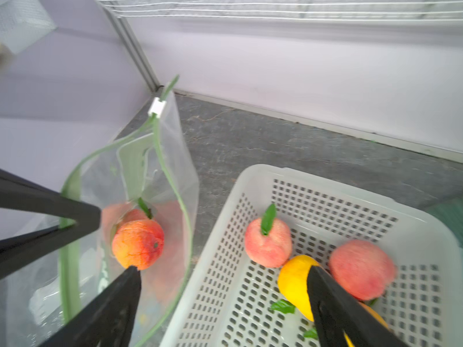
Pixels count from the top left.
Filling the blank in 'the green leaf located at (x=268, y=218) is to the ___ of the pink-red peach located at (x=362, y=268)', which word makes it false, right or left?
right
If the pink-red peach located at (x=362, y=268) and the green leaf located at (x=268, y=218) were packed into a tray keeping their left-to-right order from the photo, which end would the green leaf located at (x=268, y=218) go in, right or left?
left
